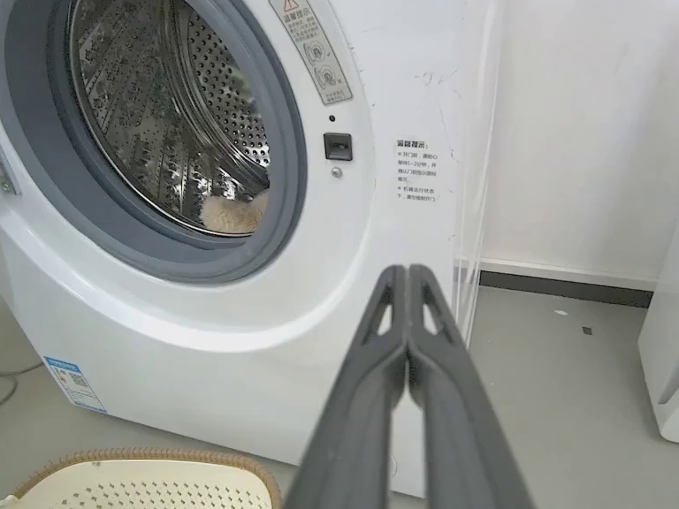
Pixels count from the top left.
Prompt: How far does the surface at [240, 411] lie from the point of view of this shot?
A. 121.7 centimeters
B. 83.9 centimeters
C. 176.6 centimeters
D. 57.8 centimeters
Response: D. 57.8 centimeters

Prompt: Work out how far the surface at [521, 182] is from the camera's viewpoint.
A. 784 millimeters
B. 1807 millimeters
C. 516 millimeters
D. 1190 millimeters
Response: A. 784 millimeters

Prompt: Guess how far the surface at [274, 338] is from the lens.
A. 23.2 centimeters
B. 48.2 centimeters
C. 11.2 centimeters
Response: B. 48.2 centimeters

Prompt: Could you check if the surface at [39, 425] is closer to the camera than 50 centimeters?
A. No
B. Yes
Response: A. No

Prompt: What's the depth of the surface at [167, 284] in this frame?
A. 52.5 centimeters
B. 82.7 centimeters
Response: A. 52.5 centimeters

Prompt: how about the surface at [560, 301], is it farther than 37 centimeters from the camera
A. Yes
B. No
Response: A. Yes

